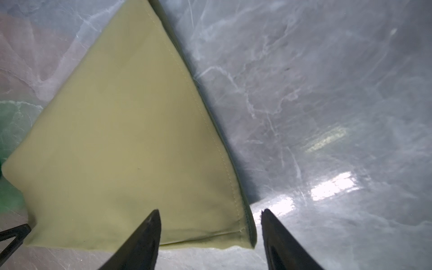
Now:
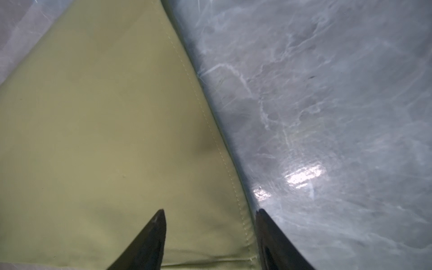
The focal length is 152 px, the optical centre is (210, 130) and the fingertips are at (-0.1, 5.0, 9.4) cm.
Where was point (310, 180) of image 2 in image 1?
[296, 162]
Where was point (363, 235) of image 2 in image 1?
[353, 213]
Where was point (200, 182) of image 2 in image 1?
[199, 169]
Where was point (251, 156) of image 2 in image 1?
[242, 143]
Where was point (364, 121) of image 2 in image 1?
[339, 103]
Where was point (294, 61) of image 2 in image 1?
[271, 57]
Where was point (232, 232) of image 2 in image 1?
[226, 209]
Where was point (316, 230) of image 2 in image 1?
[307, 210]
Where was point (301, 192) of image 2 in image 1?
[289, 173]
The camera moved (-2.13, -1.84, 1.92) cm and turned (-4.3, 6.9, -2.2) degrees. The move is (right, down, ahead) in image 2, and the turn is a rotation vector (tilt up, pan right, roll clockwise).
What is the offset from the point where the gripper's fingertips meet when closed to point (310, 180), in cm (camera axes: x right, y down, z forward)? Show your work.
In image 1: (296, 162)
Lens distortion: small
Corrected for the turn = (296, 162) rotated by (4.3, -6.9, 2.2) degrees = (271, 151)
Parallax in x = 271 - 310 = -39 px
Pixels from centre = 271 - 210 = 61 px
Depth = (focal length · move right - pixels from centre · move ahead) / parallax = (152 · (-2.13) - 61 · 1.92) / (-39) = (-323.76 - 117.12) / (-39) = -440.88 / (-39) = 11.3 cm
Right of the camera ≈ 7.4 cm
Down from the camera ≈ 3.5 cm
Offset = (right, down, depth) - fingertips = (7.4, 3.5, 11.3) - (-0.1, 5.0, 9.4) = (7.5, -1.5, 1.9) cm
Would closing now pinch that exact spot? no
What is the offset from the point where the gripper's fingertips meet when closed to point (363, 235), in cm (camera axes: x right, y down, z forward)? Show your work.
In image 1: (353, 213)
Lens distortion: small
Corrected for the turn = (353, 213) rotated by (4.3, -6.9, 2.2) degrees = (315, 196)
Parallax in x = 315 - 363 = -48 px
Pixels from centre = 315 - 210 = 105 px
Depth = (focal length · move right - pixels from centre · move ahead) / parallax = (152 · (-2.13) - 105 · 1.92) / (-48) = (-323.76 - 201.6) / (-48) = -525.36 / (-48) = 10.9 cm
Right of the camera ≈ 11.0 cm
Down from the camera ≈ 7.0 cm
Offset = (right, down, depth) - fingertips = (11.0, 7.0, 10.9) - (-0.1, 5.0, 9.4) = (11.1, 2.0, 1.5) cm
Would closing now pinch that exact spot? no
